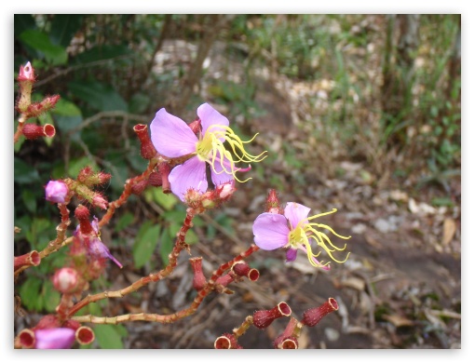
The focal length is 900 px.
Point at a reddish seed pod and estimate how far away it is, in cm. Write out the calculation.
Location: (270, 315)
Edges: (253, 323), (290, 307)
Apparent size = √((290 - 253)² + (323 - 307)²) = 40 px
Physical size ≈ 1.2 cm
Distance = focal length · physical size / apparent size = 900 · 1.2 / 40 = 27.0 cm
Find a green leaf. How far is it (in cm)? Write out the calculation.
Location: (98, 95)
Edges: (68, 84), (126, 106)
Apparent size = √((126 - 68)² + (106 - 84)²) = 62 px
Physical size ≈ 3.1 cm
Distance = focal length · physical size / apparent size = 900 · 3.1 / 62 = 45.0 cm
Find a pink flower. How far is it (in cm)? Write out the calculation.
Location: (199, 150)
Edges: (150, 128), (247, 169)
Apparent size = √((247 - 150)² + (169 - 128)²) = 105 px
Physical size ≈ 3.4 cm
Distance = focal length · physical size / apparent size = 900 · 3.4 / 105 = 29.1 cm
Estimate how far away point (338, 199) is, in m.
0.608
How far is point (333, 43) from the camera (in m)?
0.655
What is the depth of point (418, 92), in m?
0.638
